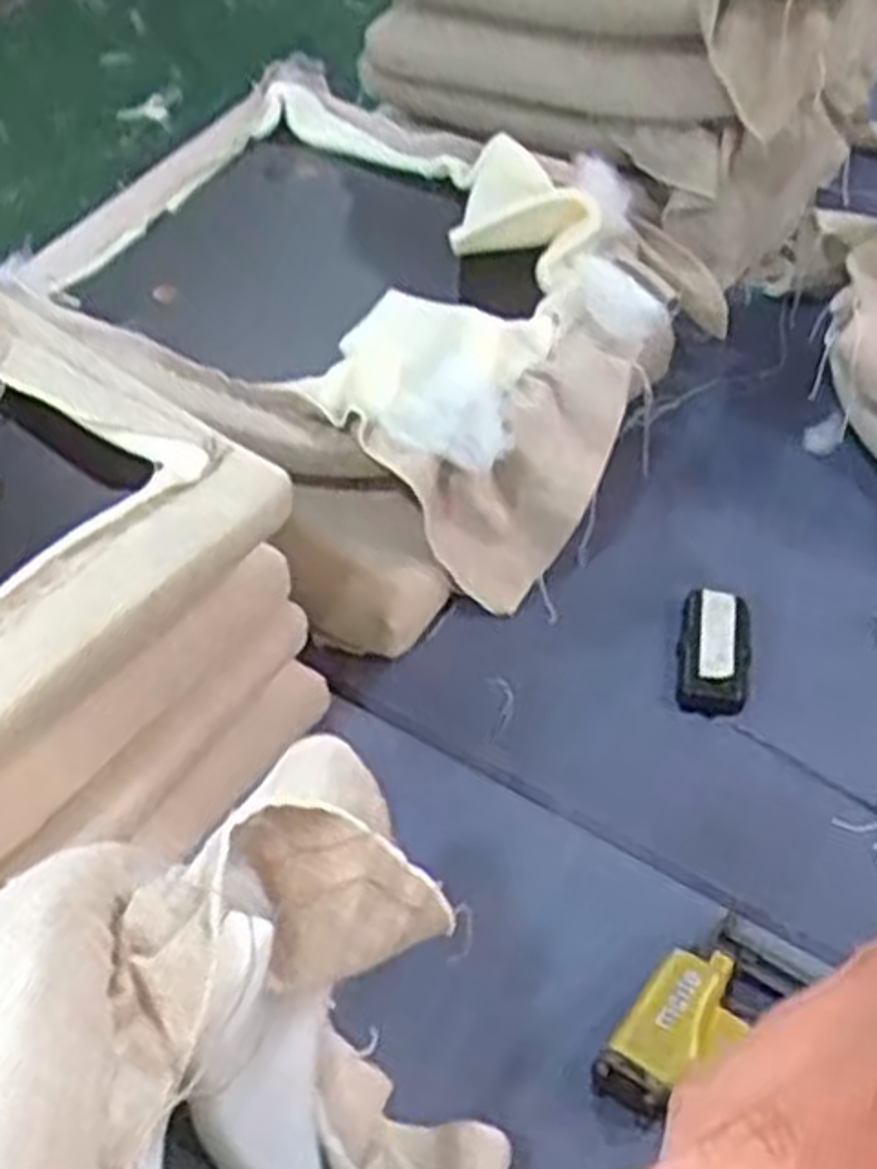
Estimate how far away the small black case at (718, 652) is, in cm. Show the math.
Endpoints: (716, 589), (711, 717)
Actual span ≈ 9.4 cm
Span in pixels = √((716 − 711)² + (717 − 589)²) = 128 px
Focal length ≈ 1230 px
Distance from the camera = focal length × actual span ÷ span in pixels = 1230 × 9.4 ÷ 128 = 90.3 cm
